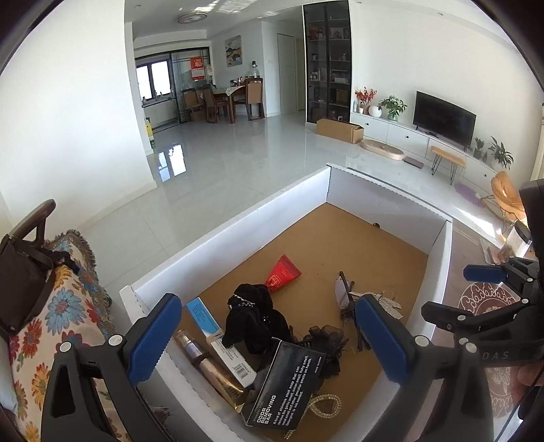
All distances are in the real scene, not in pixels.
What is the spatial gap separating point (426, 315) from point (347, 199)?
1.187 feet

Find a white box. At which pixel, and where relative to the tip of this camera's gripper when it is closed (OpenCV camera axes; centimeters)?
(238, 235), offset (-4.3, -3.6, 19.7)

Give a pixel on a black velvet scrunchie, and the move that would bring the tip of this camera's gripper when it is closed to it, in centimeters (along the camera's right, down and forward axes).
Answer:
[254, 316], offset (-1.4, 6.1, 10.6)

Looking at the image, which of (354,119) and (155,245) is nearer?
(155,245)

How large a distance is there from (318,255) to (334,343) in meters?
0.18

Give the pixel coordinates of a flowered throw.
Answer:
[68, 305]

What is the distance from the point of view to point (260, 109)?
12.667ft

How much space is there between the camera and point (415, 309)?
25.7 cm

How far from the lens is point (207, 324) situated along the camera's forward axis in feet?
0.83

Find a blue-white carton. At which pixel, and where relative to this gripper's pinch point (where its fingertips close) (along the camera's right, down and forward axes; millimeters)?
(204, 313), offset (-84, 71, 132)

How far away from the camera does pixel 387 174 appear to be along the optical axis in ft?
6.03

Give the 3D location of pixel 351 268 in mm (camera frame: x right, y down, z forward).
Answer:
(155, 59, 354)

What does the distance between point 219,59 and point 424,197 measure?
5.26 m

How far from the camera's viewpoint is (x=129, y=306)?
0.683ft

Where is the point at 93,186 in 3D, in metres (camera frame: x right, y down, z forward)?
(-1.463, -0.418, 1.287)

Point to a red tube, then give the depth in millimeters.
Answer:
(281, 273), 323 millimeters

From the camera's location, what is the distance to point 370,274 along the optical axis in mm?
340

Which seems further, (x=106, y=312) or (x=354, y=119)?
(x=354, y=119)

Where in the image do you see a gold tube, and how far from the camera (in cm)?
(210, 368), 22.9 cm

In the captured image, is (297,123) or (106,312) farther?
(297,123)

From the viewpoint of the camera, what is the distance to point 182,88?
3936mm

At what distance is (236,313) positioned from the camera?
0.774 ft

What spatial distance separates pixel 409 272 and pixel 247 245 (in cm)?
31.5
